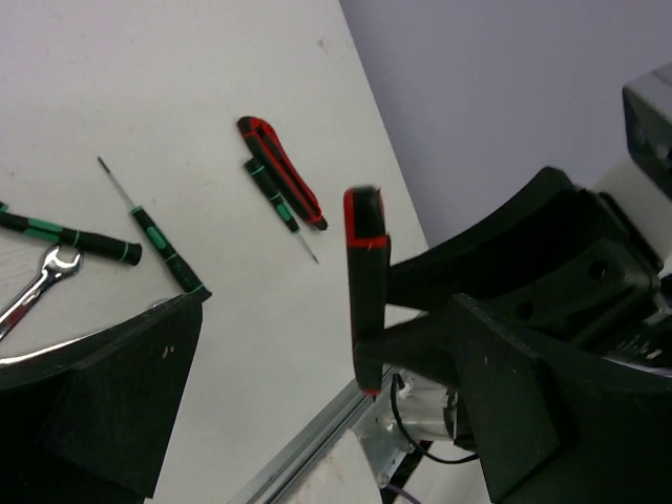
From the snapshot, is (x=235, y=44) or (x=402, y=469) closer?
(x=235, y=44)

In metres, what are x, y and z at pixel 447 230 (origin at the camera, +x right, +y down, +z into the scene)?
(0.198, -0.049, 0.746)

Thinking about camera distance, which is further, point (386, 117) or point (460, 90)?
point (386, 117)

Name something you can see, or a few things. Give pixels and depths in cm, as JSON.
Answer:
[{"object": "small screwdriver", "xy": [275, 196], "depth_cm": 45.8}]

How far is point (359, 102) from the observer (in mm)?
666

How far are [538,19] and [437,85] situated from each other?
167 millimetres

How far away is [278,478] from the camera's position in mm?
392

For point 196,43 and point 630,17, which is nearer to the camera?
point 196,43

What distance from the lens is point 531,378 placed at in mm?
86

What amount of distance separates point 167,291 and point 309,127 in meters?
0.30

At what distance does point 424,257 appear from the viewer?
216mm

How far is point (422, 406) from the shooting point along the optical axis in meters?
0.51

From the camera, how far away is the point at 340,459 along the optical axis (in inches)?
17.69

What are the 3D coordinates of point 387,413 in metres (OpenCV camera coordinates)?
(0.063, 0.199, 0.523)

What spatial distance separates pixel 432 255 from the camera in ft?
0.70

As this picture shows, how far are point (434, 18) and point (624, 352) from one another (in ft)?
2.12

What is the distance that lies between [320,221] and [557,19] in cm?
44.5

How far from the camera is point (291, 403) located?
0.42 m
